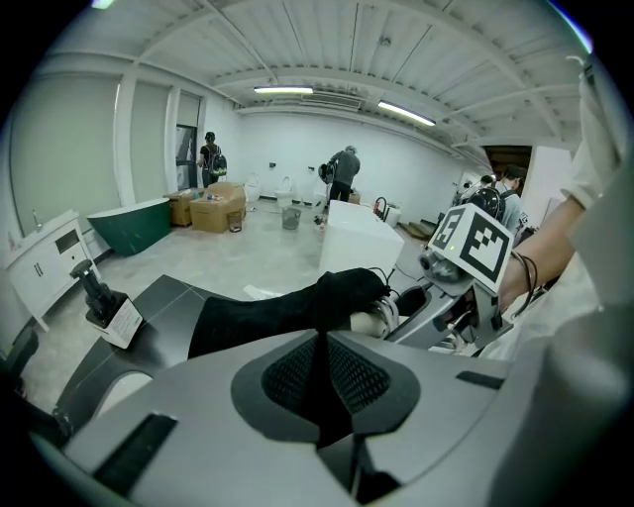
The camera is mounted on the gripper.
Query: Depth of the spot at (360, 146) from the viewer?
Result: 323 cm
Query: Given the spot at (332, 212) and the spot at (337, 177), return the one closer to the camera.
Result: the spot at (332, 212)
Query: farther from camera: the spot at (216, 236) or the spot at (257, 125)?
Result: the spot at (257, 125)
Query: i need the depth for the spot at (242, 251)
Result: 175 cm
